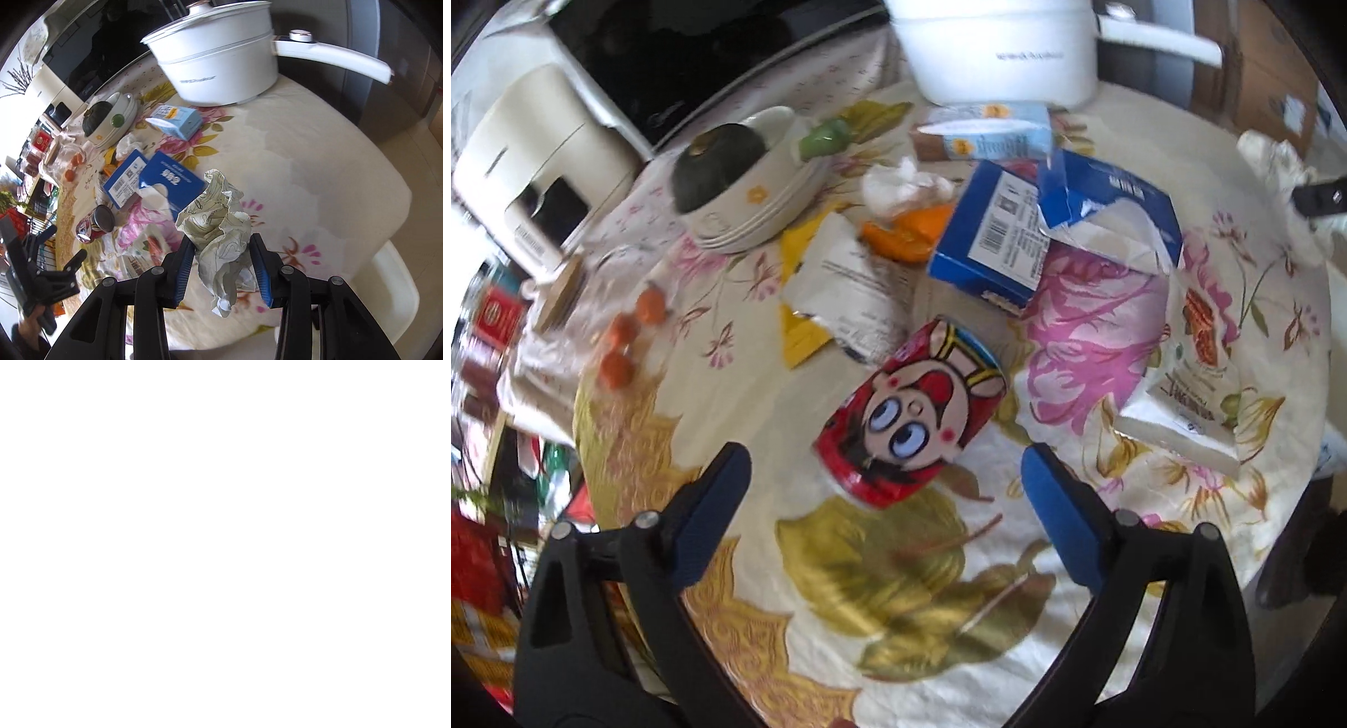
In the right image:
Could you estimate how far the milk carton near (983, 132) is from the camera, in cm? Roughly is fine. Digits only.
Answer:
22
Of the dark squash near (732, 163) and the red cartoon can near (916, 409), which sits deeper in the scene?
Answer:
dark squash
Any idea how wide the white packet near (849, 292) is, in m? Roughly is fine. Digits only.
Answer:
0.05
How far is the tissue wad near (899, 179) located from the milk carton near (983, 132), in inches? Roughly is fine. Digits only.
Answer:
3
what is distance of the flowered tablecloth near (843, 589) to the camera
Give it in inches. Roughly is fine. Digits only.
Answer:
6
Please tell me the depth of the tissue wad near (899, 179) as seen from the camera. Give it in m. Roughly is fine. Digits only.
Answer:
0.22
